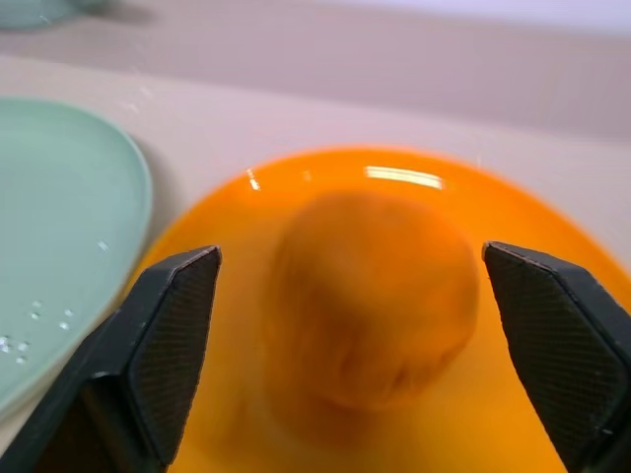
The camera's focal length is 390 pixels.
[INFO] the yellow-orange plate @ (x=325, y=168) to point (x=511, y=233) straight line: 9.3 centimetres
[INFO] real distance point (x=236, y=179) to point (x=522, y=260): 13.3 centimetres
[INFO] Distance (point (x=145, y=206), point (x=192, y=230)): 3.2 centimetres
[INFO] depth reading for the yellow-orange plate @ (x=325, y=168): 20.1 centimetres
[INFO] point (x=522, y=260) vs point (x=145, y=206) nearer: point (x=522, y=260)
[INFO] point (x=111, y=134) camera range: 21.4 centimetres
